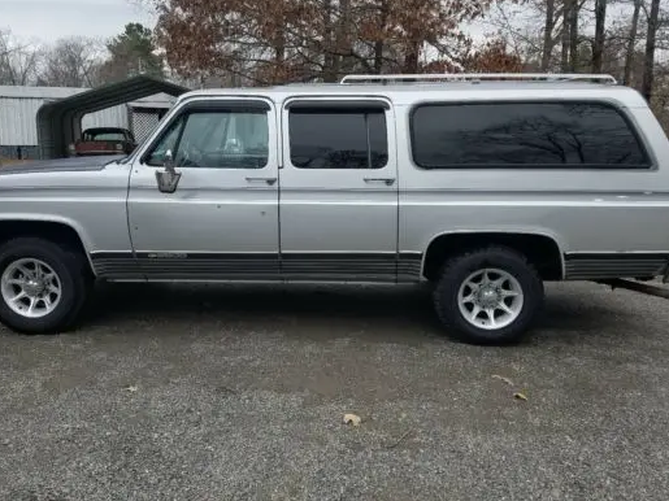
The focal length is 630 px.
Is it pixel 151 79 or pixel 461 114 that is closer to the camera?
pixel 461 114

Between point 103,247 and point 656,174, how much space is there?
4.22 m

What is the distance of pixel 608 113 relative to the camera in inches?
191

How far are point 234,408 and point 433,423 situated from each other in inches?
46.5

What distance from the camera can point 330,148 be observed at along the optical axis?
488 cm

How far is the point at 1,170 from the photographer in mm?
5102

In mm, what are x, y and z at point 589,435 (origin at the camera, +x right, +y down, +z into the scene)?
(1419, 1032, 3647)

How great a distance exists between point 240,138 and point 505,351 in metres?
2.63

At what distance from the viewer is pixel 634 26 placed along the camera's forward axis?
706 inches

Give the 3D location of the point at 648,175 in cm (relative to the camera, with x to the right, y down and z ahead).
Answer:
(231, -55, 476)

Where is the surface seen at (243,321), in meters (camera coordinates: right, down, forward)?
(-0.80, 0.62, 5.53)

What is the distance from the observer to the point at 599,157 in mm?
4822

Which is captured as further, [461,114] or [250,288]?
[250,288]

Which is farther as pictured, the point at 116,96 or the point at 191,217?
the point at 116,96

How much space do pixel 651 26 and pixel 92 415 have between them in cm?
1858

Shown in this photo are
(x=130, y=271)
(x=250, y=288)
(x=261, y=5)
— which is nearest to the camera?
(x=130, y=271)

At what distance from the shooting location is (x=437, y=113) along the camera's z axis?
489cm

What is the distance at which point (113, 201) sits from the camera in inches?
190

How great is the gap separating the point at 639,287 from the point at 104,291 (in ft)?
16.5

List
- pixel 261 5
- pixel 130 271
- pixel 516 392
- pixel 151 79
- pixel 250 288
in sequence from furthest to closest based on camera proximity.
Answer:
pixel 151 79, pixel 261 5, pixel 250 288, pixel 130 271, pixel 516 392

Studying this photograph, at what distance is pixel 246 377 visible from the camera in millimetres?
4323

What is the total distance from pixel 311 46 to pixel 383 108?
29.3ft

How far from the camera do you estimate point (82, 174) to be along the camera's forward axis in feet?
15.9
